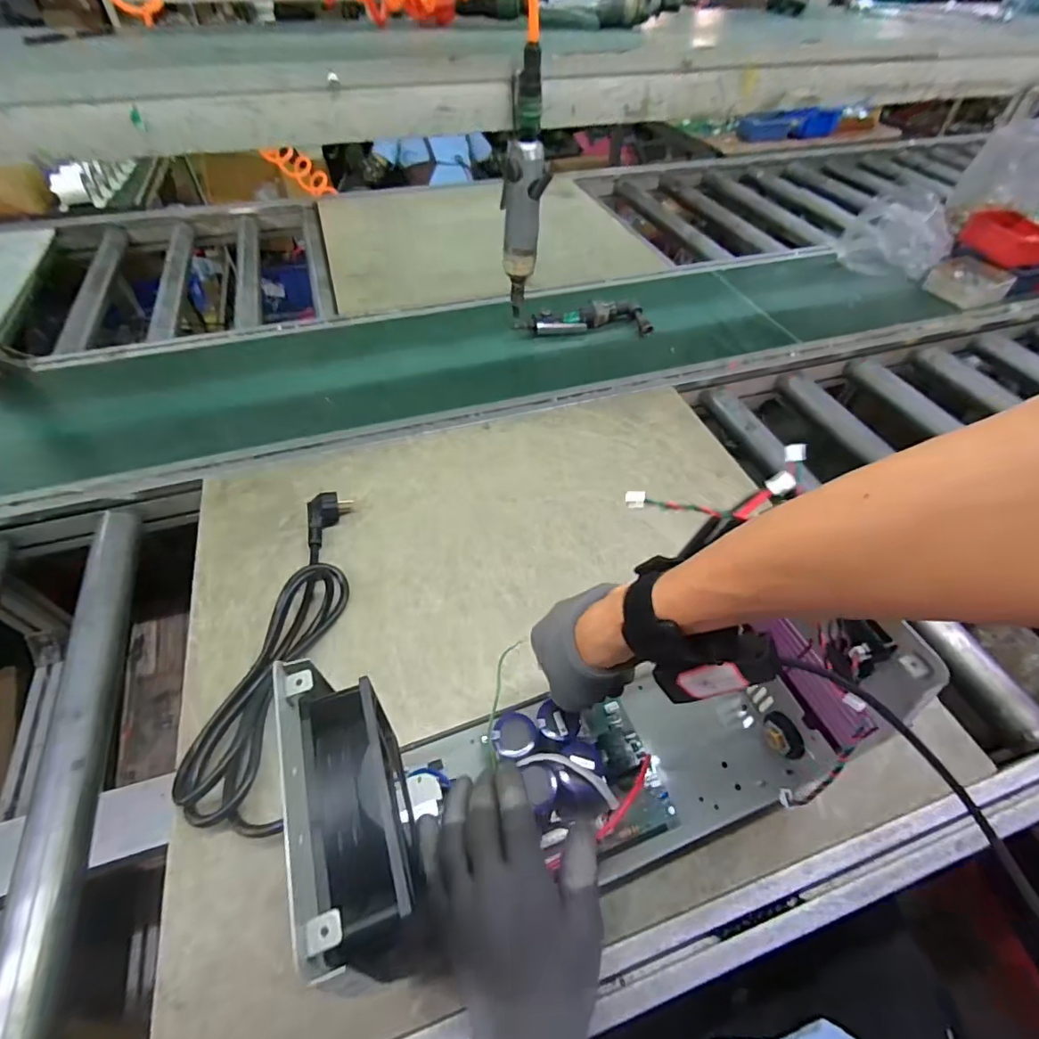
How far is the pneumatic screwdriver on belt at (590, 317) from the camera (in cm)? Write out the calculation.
Edge pixels: (527, 325), (653, 325)
True size across the view ≈ 22.8 cm
Size in pixels = 653 − 527 = 126 px
Focal length ≈ 510 px
Distance from the camera = focal length × true size ÷ size in pixels = 510 × 22.8 ÷ 126 = 92.3 cm
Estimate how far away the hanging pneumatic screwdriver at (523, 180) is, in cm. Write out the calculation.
Edge pixels: (537, 40), (514, 320)
True size across the view ≈ 32.2 cm
Size in pixels = √((537 − 514)² + (320 − 40)²) = 281 px
Distance from the camera = focal length × true size ÷ size in pixels = 510 × 32.2 ÷ 281 = 58.4 cm
